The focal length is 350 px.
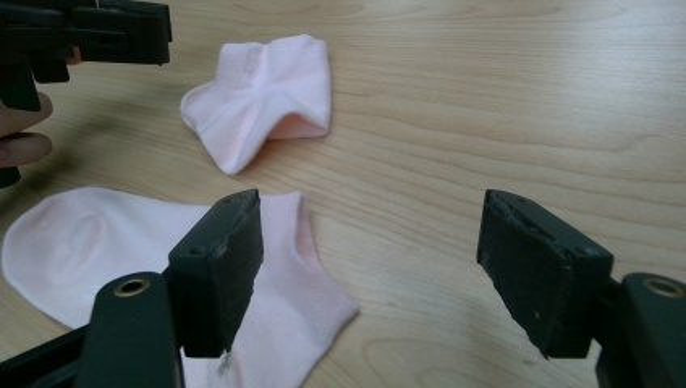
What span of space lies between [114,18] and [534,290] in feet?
0.690

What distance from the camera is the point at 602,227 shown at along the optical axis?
133 mm

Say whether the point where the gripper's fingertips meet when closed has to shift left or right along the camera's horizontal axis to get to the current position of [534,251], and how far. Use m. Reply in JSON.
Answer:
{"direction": "right", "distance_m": 0.032}

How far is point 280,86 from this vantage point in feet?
0.706

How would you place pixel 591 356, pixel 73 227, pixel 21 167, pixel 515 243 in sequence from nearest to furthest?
pixel 515 243
pixel 591 356
pixel 73 227
pixel 21 167

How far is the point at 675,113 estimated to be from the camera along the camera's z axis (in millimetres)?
153

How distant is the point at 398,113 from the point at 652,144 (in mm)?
113

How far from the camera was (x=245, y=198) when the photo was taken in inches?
3.72

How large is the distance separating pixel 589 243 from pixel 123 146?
270 mm

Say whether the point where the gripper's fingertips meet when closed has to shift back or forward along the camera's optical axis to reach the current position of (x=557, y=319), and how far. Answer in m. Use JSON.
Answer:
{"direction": "back", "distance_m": 0.044}

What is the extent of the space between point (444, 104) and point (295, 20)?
0.164m

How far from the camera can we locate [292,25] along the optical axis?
28.4 cm

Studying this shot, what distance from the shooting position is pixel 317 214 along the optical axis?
0.557 ft

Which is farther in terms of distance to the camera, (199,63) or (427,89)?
(199,63)

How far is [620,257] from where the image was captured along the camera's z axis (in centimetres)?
12.6

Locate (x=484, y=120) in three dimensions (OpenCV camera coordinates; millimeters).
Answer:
(72, -37, 177)

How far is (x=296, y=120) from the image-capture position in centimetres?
19.5

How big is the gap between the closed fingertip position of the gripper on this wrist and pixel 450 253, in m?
0.049

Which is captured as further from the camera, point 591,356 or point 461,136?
point 461,136

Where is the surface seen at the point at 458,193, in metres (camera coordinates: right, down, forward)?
(0.052, 0.000, 0.157)

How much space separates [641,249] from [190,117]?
237mm

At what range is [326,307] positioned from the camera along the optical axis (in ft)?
0.461

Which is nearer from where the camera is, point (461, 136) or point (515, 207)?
point (515, 207)

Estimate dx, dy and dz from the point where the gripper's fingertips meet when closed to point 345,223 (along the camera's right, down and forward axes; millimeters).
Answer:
(-7, 7, 50)

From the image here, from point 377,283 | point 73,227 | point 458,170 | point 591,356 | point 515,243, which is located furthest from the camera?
point 73,227

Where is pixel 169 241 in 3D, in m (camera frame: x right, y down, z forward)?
(-0.088, 0.025, 0.179)

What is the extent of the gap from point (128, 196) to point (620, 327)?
23.3 cm
